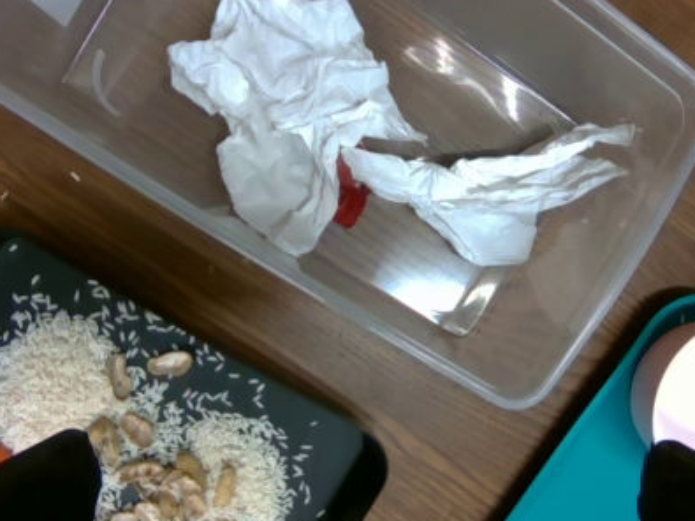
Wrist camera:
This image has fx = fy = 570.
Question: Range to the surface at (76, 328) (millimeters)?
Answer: Around 342 millimeters.

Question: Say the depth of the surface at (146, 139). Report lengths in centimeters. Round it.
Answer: The camera is 34 centimeters from the surface at (146, 139).

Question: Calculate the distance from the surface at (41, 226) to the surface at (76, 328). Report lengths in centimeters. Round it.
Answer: Estimated: 6 centimeters.

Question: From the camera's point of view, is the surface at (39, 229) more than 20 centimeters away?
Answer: yep

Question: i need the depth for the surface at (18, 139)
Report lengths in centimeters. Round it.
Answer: 34 centimeters from the camera.

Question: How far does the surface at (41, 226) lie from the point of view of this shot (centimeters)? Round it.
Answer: 34 centimeters or so.

